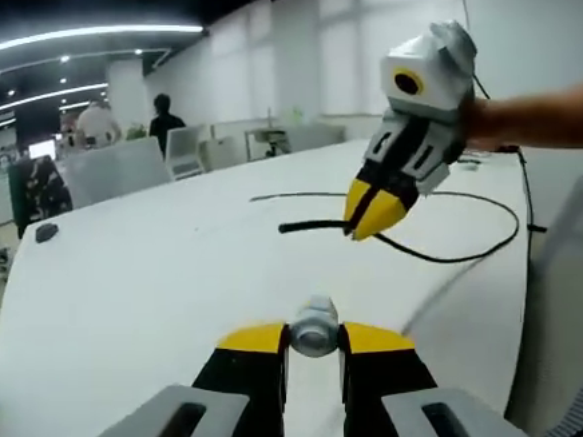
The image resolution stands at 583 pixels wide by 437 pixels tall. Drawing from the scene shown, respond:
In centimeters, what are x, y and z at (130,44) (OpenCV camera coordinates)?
(-322.8, -325.9, 406.3)

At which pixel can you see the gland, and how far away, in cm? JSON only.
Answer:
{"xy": [314, 326], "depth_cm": 11.4}

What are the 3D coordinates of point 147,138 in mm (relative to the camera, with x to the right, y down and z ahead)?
(-662, -351, 1134)

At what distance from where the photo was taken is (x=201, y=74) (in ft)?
14.758

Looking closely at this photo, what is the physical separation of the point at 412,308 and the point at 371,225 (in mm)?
166

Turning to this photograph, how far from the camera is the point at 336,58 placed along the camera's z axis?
277.5cm

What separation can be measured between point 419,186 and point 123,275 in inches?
18.68

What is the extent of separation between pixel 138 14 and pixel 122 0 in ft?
1.740

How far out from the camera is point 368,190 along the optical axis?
0.235 metres

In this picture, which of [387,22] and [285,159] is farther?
[387,22]

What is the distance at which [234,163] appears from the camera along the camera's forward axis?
3.893 m

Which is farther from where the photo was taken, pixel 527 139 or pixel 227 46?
pixel 227 46

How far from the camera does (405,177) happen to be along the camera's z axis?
216mm

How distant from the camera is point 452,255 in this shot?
411mm

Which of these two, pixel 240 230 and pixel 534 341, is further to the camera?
pixel 240 230

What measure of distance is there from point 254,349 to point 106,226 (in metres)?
0.765

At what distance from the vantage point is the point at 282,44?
3.179m

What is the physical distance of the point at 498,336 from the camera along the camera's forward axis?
23.3 centimetres
